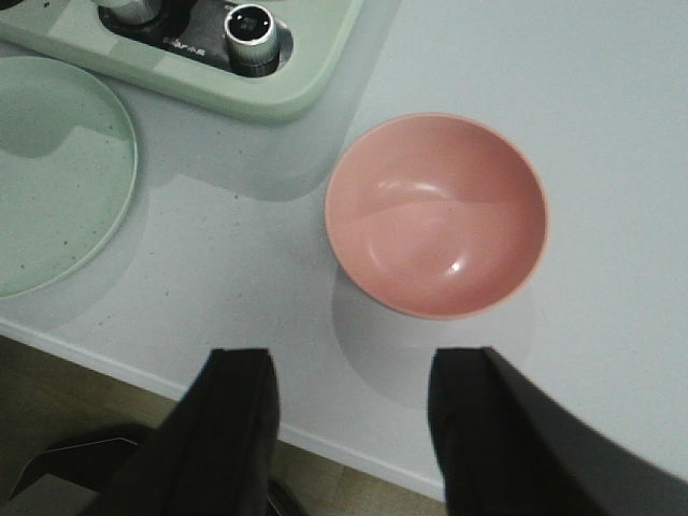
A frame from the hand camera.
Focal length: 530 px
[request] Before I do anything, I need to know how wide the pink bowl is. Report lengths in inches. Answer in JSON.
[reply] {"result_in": 5.1}
